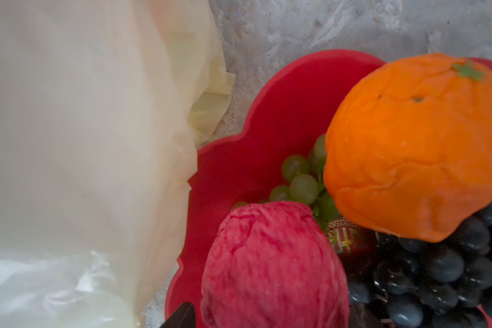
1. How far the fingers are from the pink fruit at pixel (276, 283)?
About 1.6 cm
